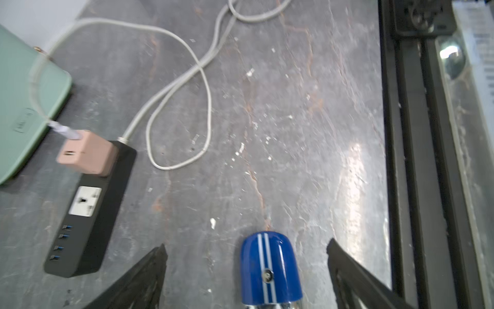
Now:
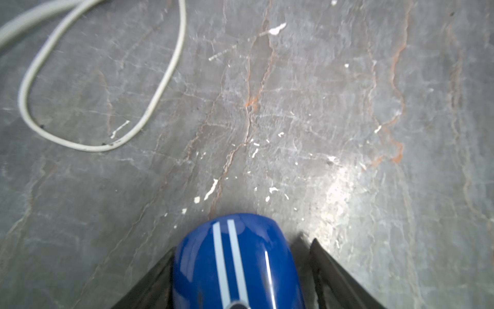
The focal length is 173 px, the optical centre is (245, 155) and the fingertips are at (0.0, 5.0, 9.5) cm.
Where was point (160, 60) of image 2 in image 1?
[203, 105]
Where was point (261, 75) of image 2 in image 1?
[249, 95]
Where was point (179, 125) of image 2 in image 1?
[219, 128]
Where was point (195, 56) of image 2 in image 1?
[217, 98]
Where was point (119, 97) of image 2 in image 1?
[190, 127]
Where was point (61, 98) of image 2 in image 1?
[166, 136]
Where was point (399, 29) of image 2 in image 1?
[307, 49]
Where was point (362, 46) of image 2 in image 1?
[292, 64]
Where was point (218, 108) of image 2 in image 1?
[234, 115]
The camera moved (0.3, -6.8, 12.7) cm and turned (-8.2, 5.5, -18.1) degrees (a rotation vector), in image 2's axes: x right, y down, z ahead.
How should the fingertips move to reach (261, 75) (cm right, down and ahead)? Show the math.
Match in image 1: (249, 95)
Lens distortion: small
With the camera's turn undone = (249, 95) rotated by (8.2, -5.5, 18.1) degrees = (256, 68)
Parallax in y = 68 - 75 = -7 px, too small to triangulate
Estimated depth ≈ 12.6 cm
Right of the camera ≈ 1.1 cm
Down from the camera ≈ -5.5 cm
Offset = (right, down, depth) - fingertips = (1.1, -5.5, 12.6) - (0.0, 5.0, 9.5) = (1.1, -10.5, 3.1) cm
Between the fingers? no
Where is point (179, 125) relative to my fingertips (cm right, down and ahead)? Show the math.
Match in image 1: (219, 128)
Lens distortion: small
With the camera's turn undone = (219, 128) rotated by (8.2, -5.5, 18.1) degrees = (215, 92)
Parallax in x = 215 - 179 = 36 px
Pixels from centre = 215 - 245 = -30 px
Depth = (focal length * move right - pixels from centre * move ahead) / parallax = (173 * 0.3 - (-30) * 12.7) / 36 = (51.9 - (-381)) / 36 = 432.9 / 36 = 12.0 cm
Right of the camera = (x - centre x) * depth / focal length = (179 - 245) * 12.0 / 173 = -4.6 cm
Down from the camera = (y - centre y) * depth / focal length = (125 - 155) * 12.0 / 173 = -2.1 cm
Offset = (right, down, depth) - fingertips = (-4.6, -2.1, 12.0) - (0.0, 5.0, 9.5) = (-4.6, -7.1, 2.5) cm
Between the fingers? no
